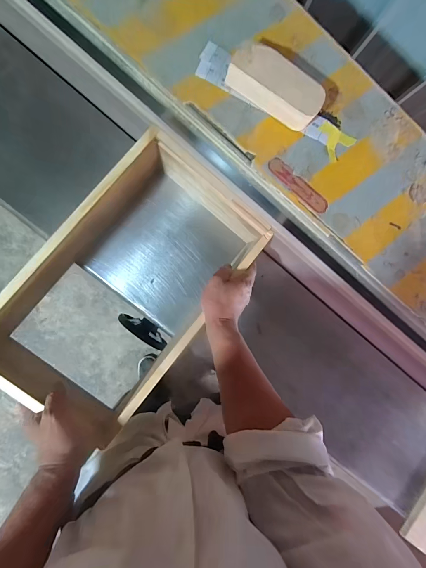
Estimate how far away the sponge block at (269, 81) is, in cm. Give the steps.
Endpoints: (231, 55), (317, 114)
True size: about 13.0 cm
Apparent size = sqrt((317 - 231)^2 + (114 - 55)^2) = 104 px
Focal length: about 280 px
Depth = focal length * true size / apparent size = 280 * 13.0 / 104 = 35.0 cm
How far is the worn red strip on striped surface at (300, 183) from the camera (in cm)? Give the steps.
Endpoints: (268, 161), (325, 211)
True size: about 10.1 cm
Apparent size = sqrt((325 - 268)^2 + (211 - 161)^2) = 76 px
Depth = focal length * true size / apparent size = 280 * 10.1 / 76 = 37.2 cm
